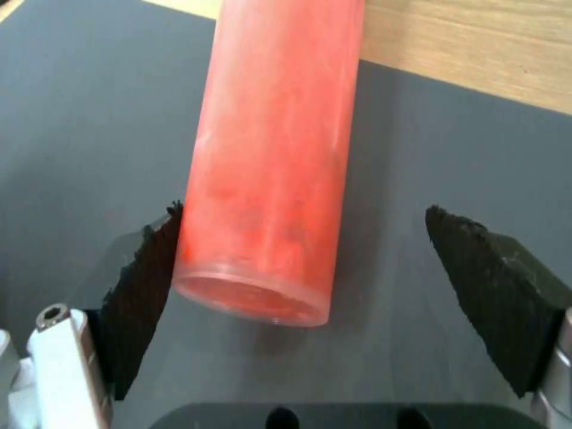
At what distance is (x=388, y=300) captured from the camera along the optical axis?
11.8 cm

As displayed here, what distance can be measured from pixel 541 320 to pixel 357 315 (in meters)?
0.058

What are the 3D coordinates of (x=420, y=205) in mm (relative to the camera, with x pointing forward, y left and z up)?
(130, -60, 3)

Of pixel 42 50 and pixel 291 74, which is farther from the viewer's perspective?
pixel 42 50

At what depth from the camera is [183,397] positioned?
11.5cm

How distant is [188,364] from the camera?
0.119 m

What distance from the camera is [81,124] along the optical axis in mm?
186

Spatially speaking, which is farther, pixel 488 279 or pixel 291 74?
pixel 291 74

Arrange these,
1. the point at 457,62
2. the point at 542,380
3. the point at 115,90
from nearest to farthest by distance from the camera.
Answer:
1. the point at 542,380
2. the point at 457,62
3. the point at 115,90

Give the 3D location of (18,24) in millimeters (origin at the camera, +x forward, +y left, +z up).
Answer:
(248, 231, 122)

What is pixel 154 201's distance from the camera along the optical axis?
15.3 cm

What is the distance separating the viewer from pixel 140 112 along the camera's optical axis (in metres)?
0.181

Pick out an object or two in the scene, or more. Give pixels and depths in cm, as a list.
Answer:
- cup [270, 148]: 10.4 cm

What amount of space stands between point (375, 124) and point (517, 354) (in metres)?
0.096

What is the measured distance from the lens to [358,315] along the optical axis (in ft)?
0.385

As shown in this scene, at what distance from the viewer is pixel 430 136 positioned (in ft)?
0.465

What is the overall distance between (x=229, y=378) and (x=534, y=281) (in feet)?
0.338
